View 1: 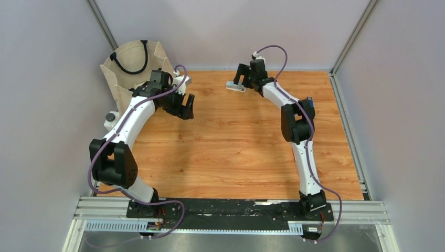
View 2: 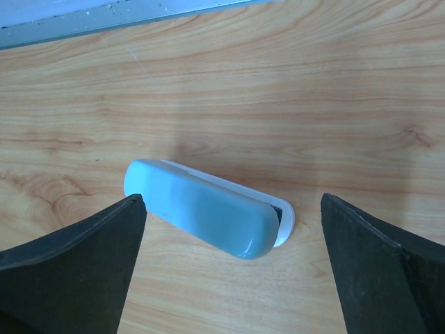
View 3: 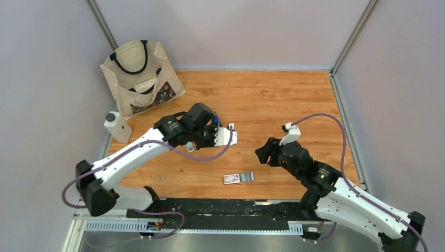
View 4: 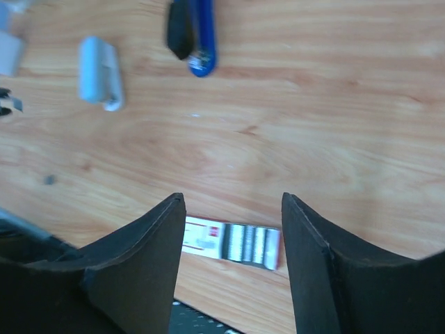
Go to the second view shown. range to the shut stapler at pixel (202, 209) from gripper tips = 1.1 cm.
